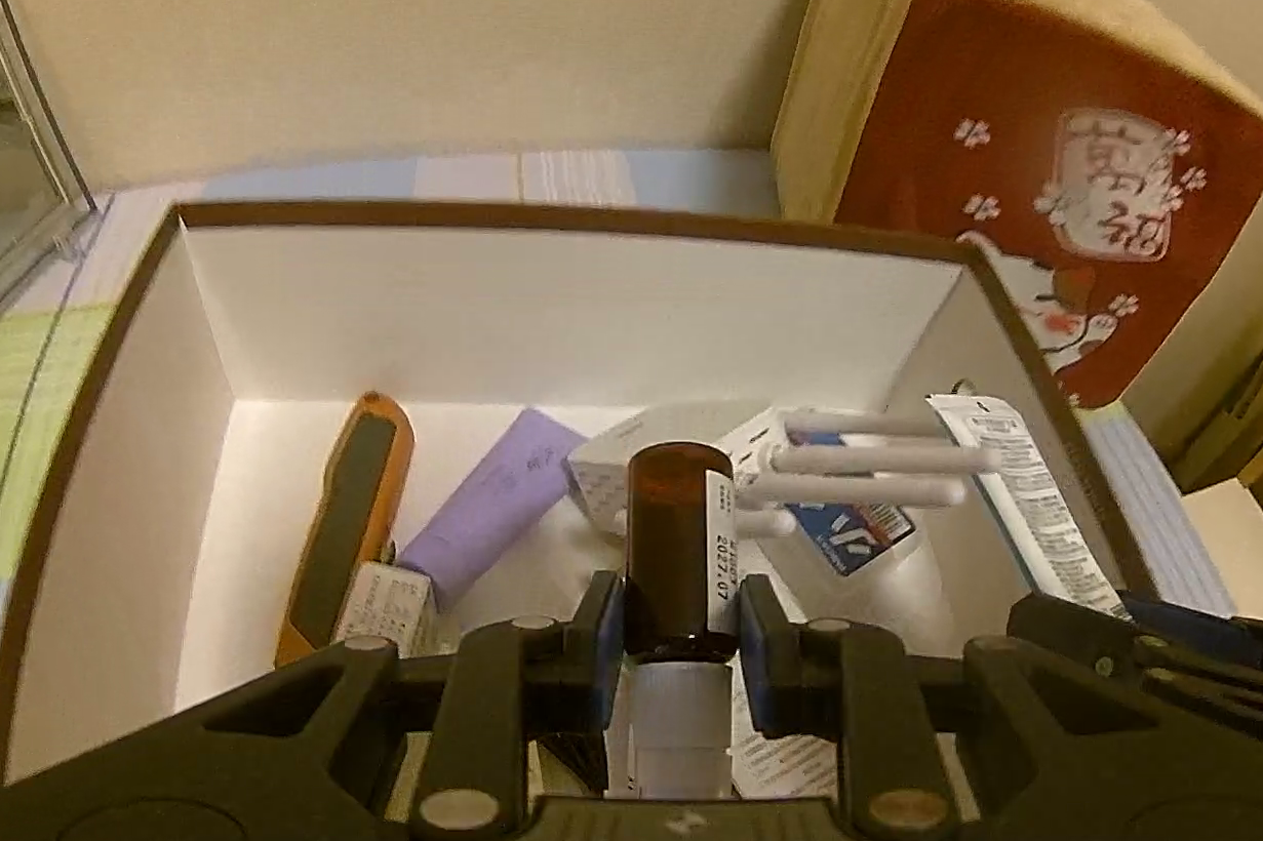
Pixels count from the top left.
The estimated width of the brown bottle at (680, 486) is 2.1 cm.
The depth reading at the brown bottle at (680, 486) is 15.5 cm.
